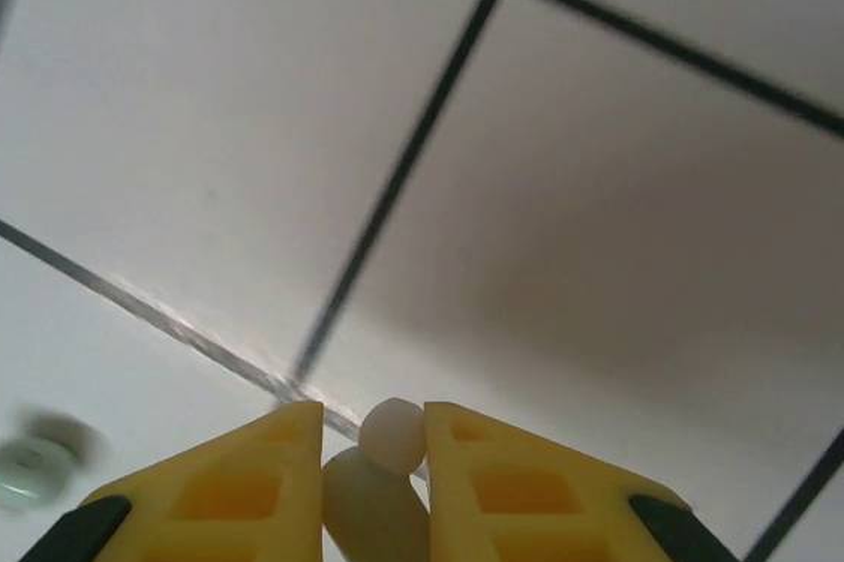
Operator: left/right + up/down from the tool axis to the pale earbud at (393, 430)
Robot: 0.002m to the right / 0.007m up.
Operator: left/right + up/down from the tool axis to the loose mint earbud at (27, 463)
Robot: 0.081m to the left / 0.041m down.
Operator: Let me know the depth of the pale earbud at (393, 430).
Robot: 0.085m.
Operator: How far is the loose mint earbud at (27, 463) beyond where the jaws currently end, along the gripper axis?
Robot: 0.030m.
